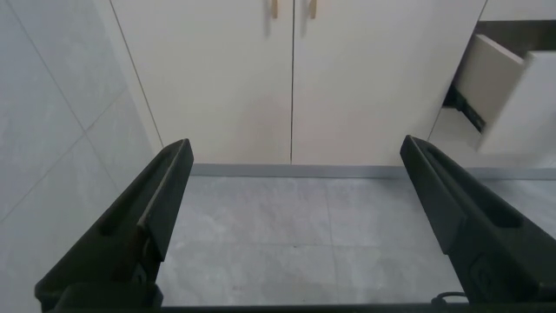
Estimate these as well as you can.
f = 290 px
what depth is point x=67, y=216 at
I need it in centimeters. 53.7 centimeters.
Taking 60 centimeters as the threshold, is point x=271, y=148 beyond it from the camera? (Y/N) Y.
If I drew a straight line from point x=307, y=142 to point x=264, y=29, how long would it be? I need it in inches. 13.6 inches.
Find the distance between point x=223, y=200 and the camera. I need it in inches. 37.4 inches.
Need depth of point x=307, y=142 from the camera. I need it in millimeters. 845 millimeters.
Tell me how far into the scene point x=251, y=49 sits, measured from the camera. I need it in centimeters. 65.5 centimeters.
